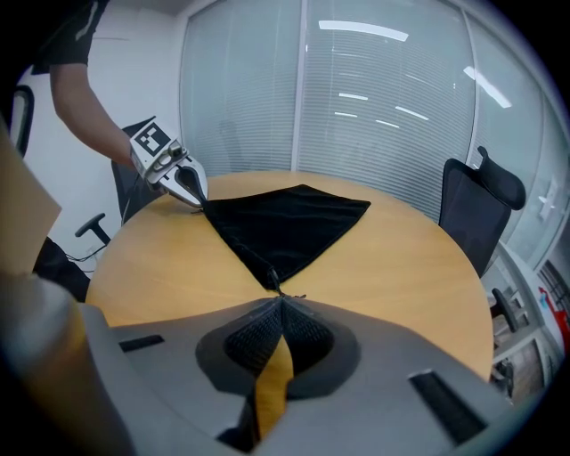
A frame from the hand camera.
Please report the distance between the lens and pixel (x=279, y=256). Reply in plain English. I'd estimate 176 mm.
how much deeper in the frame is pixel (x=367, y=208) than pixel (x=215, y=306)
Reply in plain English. About 213 mm further away.
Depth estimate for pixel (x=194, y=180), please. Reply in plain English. It's roughly 252 mm from the lens.
